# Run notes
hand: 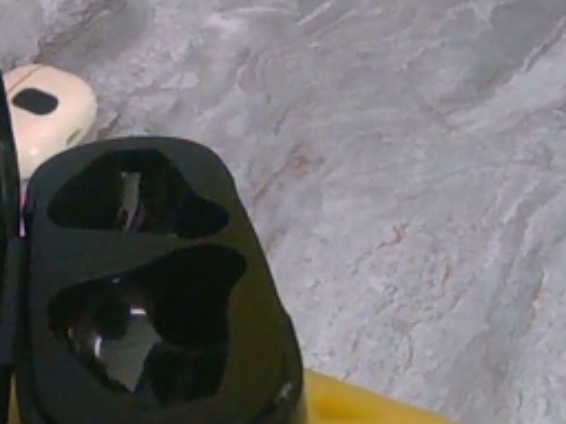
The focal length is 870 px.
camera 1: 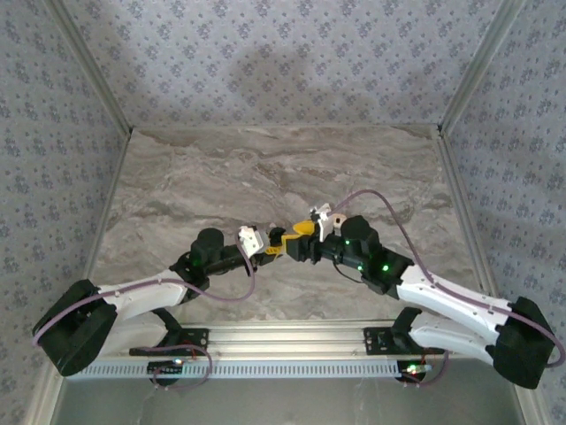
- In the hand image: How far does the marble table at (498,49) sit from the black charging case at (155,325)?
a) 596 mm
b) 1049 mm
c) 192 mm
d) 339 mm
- d
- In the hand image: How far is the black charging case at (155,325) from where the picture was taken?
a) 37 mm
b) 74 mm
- b
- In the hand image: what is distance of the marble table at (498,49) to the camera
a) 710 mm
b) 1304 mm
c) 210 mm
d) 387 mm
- d
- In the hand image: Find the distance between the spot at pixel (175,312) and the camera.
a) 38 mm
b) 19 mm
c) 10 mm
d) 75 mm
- d
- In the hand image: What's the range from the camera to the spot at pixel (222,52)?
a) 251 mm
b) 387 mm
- b
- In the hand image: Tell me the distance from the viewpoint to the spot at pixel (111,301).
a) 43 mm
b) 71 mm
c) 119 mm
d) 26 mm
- b
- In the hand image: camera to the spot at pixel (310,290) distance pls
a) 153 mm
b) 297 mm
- b
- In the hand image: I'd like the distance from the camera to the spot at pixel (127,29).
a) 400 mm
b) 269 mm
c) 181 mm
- a
